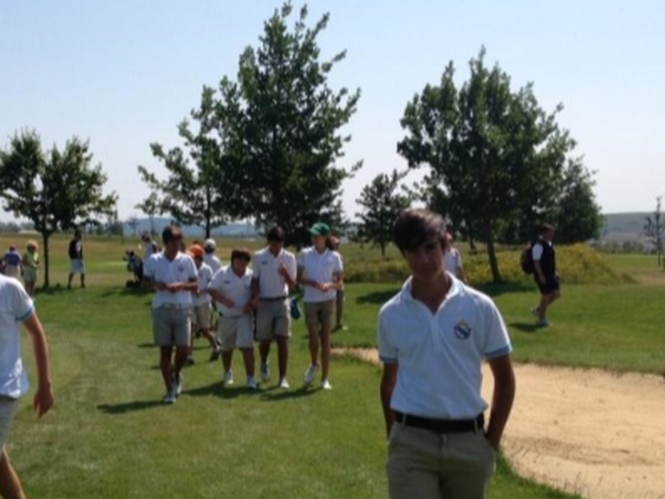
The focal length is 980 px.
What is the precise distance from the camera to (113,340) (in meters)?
19.9

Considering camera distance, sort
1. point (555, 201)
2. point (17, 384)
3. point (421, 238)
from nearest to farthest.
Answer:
1. point (421, 238)
2. point (17, 384)
3. point (555, 201)

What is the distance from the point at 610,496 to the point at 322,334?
5.06m

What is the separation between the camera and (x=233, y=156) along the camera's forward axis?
113 feet

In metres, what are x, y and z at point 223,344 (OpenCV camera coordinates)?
(-1.46, 1.27, 13.04)

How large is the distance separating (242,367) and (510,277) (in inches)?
827

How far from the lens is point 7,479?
575cm

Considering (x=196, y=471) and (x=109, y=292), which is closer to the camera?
(x=196, y=471)

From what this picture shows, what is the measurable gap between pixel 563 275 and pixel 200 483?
2925cm

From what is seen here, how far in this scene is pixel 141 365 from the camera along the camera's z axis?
15085 millimetres

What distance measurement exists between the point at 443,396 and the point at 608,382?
36.2ft

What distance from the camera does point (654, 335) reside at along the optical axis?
2181 cm

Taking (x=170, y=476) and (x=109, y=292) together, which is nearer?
(x=170, y=476)

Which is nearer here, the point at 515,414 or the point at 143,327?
the point at 515,414

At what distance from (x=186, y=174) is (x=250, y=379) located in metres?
26.8

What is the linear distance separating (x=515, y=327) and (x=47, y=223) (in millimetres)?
23206

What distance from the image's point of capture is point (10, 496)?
18.9 ft

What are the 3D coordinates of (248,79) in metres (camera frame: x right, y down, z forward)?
(-2.99, -6.04, 34.88)

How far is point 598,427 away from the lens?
1117 centimetres

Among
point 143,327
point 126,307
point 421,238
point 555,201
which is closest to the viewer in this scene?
point 421,238

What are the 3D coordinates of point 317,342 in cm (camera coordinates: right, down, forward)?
(-20, 122, 1281)

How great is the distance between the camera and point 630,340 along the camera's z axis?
2100cm

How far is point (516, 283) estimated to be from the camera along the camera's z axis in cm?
3293
